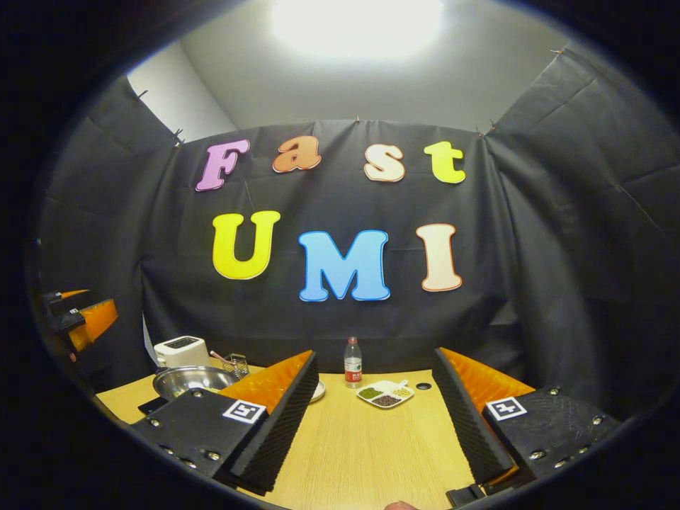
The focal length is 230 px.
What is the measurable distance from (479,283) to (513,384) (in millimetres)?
845

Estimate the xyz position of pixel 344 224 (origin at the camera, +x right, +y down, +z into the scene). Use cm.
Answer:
(1.7, -14.1, 91.0)

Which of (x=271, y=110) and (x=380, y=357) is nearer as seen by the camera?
(x=380, y=357)

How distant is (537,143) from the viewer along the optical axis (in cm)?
51.2

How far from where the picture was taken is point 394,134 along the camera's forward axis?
1.00 metres

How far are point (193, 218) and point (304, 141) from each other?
0.70 metres

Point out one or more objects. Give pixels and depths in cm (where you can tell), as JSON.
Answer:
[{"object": "pot", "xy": [193, 382]}, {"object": "red label", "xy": [353, 363], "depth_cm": 68.9}]

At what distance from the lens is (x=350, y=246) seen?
89.1 cm

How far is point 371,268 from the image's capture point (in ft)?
2.84

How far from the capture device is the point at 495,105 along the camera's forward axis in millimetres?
1556

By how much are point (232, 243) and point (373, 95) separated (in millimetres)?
2284

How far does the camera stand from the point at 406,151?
3.166 feet

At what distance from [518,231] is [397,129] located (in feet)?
2.76

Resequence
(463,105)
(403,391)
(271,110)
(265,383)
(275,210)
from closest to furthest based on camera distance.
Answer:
(265,383)
(403,391)
(275,210)
(463,105)
(271,110)

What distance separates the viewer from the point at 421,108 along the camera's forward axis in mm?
1963

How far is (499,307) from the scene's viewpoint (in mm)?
698

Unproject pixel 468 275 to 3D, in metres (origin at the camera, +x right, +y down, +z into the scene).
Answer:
(0.504, 0.093, 0.793)

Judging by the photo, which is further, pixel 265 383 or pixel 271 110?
pixel 271 110
